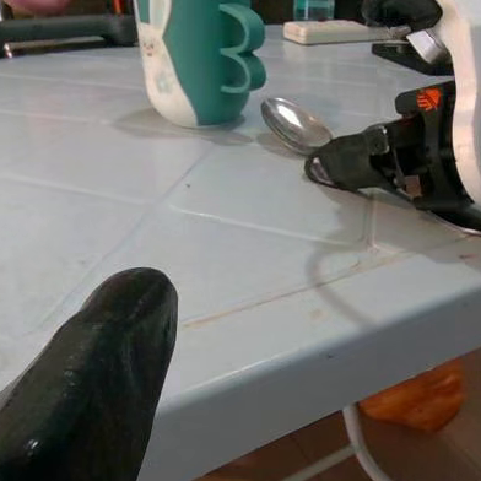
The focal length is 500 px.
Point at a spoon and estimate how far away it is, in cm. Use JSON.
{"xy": [302, 131], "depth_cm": 33.1}
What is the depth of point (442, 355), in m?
0.218
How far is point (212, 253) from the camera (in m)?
0.226
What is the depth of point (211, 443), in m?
0.167
